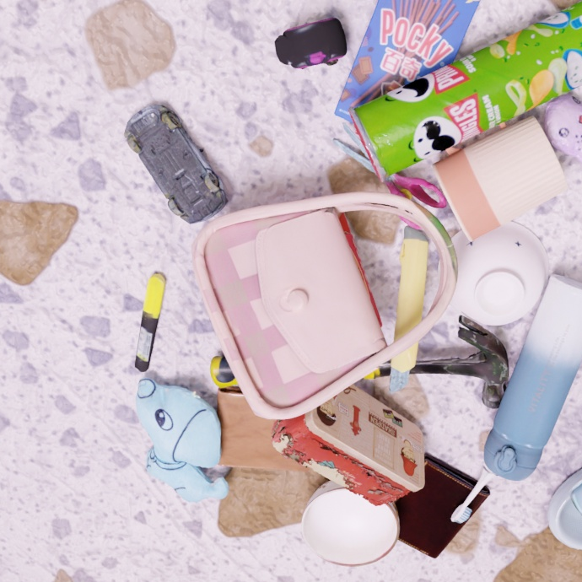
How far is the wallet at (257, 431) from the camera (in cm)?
89.5
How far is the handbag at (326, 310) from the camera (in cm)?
72.4
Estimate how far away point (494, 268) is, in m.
0.76
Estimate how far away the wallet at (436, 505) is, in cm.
93.9
